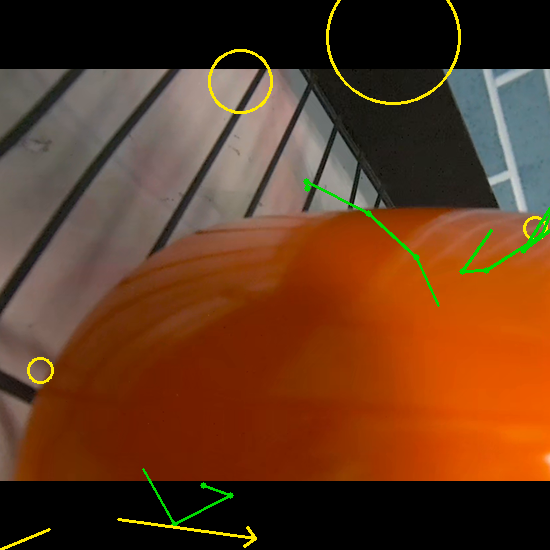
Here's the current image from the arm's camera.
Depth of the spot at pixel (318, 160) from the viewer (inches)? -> 8.4 in
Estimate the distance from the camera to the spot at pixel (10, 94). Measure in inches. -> 5.2 in
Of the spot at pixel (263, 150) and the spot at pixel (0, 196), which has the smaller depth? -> the spot at pixel (0, 196)
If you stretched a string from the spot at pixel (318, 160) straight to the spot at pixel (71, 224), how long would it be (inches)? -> 4.5 in
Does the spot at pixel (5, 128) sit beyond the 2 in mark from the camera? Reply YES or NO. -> YES
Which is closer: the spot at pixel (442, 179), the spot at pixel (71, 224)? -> the spot at pixel (71, 224)
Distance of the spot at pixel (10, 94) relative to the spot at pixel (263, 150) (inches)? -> 3.2 in
